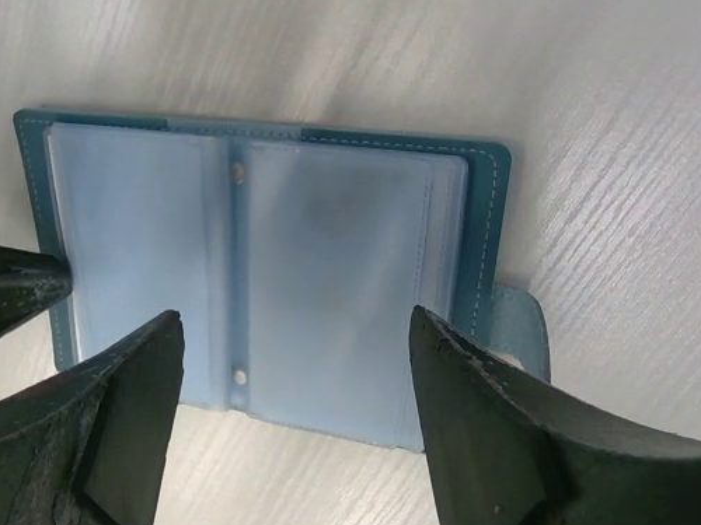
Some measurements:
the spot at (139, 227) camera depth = 17.1 centimetres
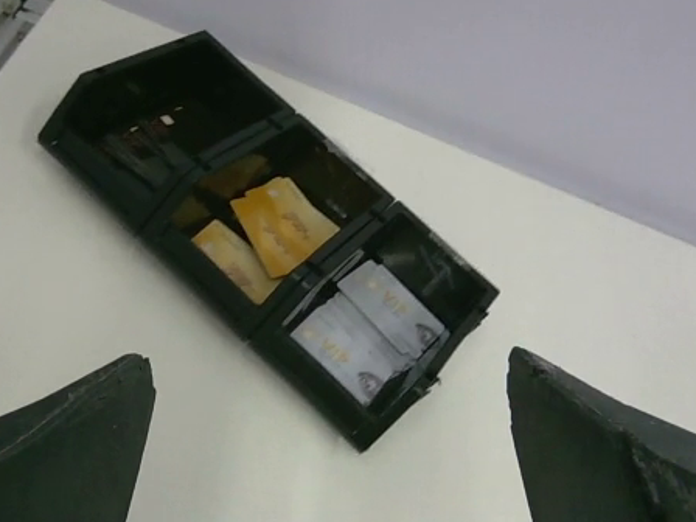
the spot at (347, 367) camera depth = 50.5 centimetres
